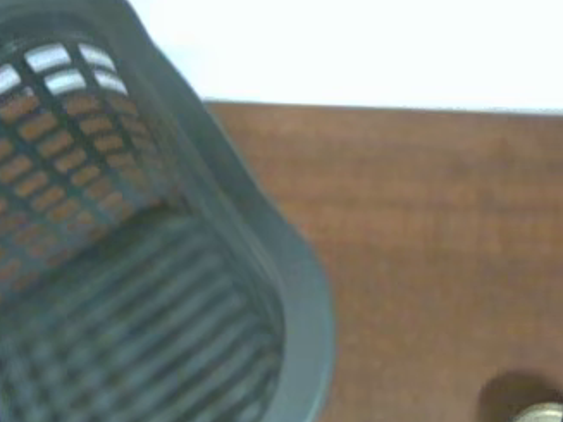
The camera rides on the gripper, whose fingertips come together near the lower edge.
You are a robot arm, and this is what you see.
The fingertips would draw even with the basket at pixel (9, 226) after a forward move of 34 centimeters.
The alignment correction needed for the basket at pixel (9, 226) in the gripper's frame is 23 centimeters to the left and 14 centimeters down.
